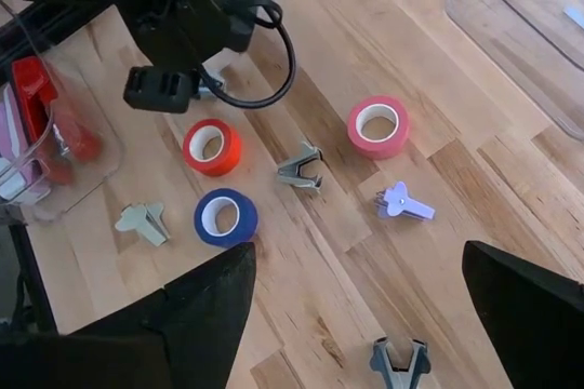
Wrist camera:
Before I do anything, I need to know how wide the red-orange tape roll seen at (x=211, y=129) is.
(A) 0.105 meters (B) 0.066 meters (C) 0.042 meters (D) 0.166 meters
(B) 0.066 meters
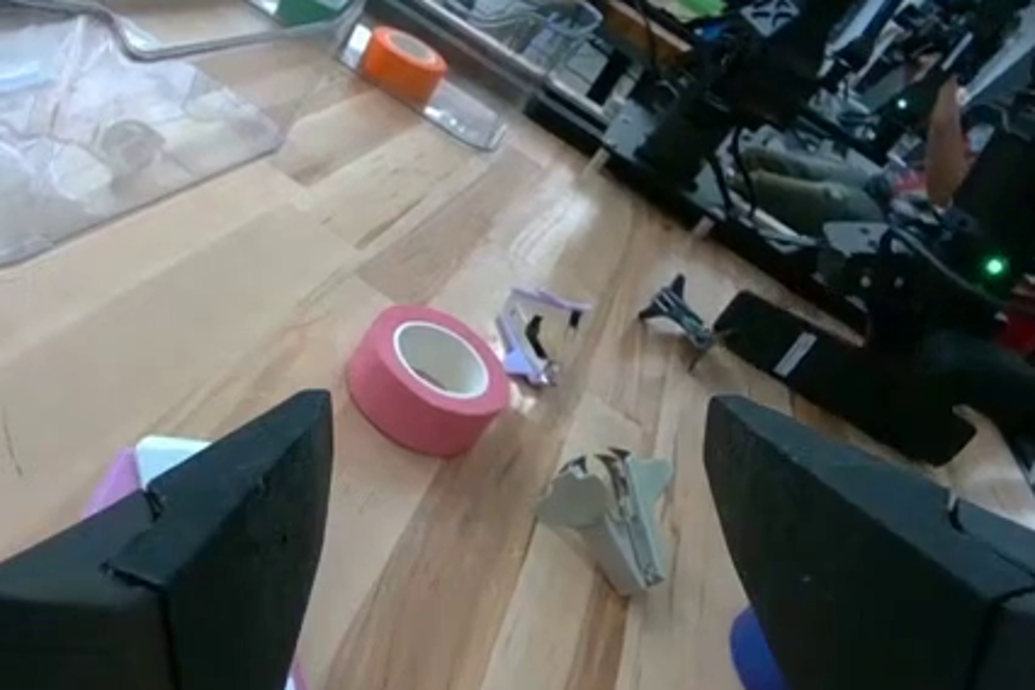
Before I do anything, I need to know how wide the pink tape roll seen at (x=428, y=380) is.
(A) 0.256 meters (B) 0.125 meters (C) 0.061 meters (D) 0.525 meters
(C) 0.061 meters
